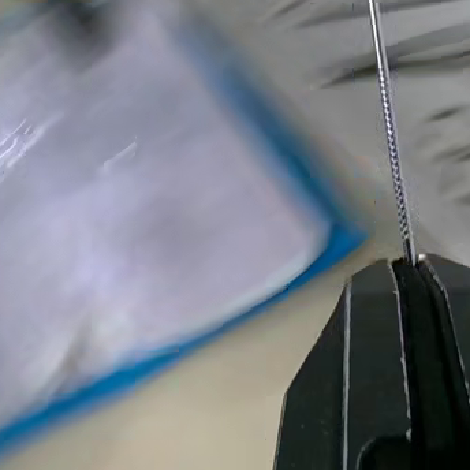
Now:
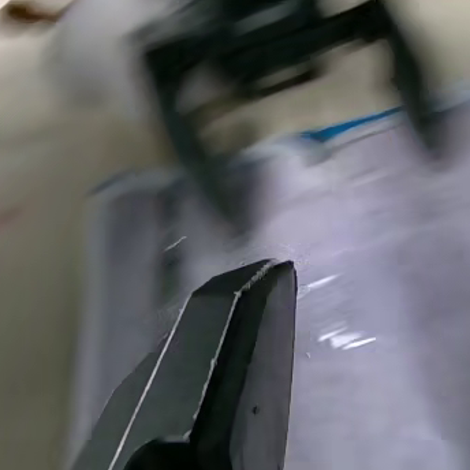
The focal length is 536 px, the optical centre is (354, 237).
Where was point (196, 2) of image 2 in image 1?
out of view
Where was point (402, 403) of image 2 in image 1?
[63, 260]
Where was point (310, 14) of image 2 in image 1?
out of view
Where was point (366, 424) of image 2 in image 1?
[34, 282]
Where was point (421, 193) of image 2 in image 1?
[71, 86]
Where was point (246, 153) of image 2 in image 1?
out of view
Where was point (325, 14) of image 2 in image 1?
out of view
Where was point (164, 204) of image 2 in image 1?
out of view
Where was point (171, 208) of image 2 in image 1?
out of view
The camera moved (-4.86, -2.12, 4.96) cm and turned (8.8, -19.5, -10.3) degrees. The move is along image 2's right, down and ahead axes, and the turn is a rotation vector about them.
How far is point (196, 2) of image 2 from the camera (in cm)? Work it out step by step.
Match in image 1: out of view, so can't triangulate
Depth by eye ≈ 19.4 cm
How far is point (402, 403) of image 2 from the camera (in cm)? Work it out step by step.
Match in image 1: (63, 260)
Lens distortion: small
Corrected for the turn = (63, 260) rotated by (-8.8, 19.5, 10.3) degrees = (260, 305)
Parallax in x = 260 - 402 = -142 px
Pixels from centre = 260 - 354 = -94 px
Depth = (focal length × move right - pixels from centre × move ahead) / parallax = (536 × (-4.86) - (-94) × 4.96) / (-142) = (-2604.96 - (-466.24)) / (-142) = -2138.72 / (-142) = 15.1 cm
